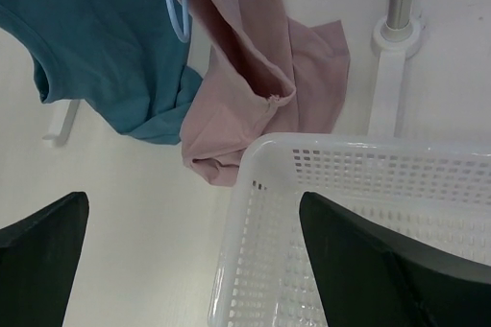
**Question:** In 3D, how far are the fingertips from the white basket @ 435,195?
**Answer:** Around 35.5 cm.

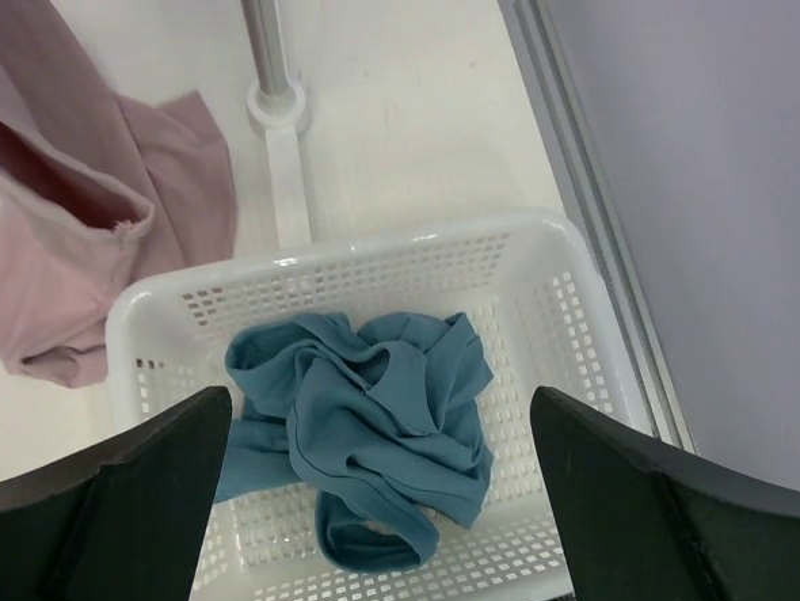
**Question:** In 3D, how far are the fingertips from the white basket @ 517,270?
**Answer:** Around 32.5 cm.

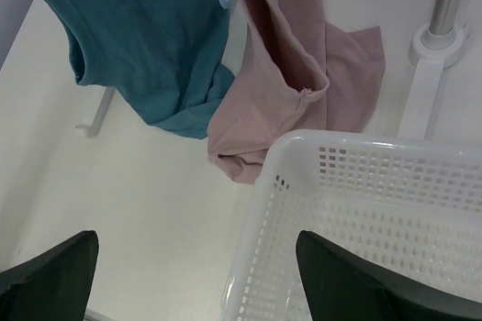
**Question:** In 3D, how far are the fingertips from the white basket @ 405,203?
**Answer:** Around 35.0 cm.

